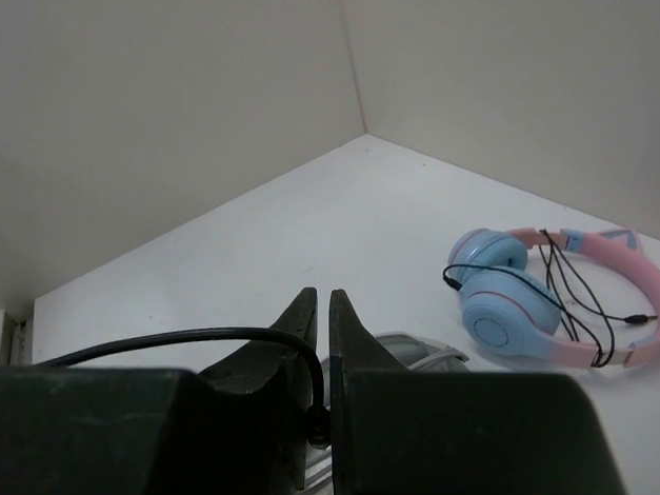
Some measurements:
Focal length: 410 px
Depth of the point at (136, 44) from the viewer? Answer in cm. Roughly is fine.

62 cm

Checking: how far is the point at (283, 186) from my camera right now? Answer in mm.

790 mm

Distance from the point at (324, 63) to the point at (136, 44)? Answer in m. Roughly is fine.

0.33 m

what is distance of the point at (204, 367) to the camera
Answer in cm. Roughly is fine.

48 cm

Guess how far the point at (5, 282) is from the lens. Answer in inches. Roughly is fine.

26 in

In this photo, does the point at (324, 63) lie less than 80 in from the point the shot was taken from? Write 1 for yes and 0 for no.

1

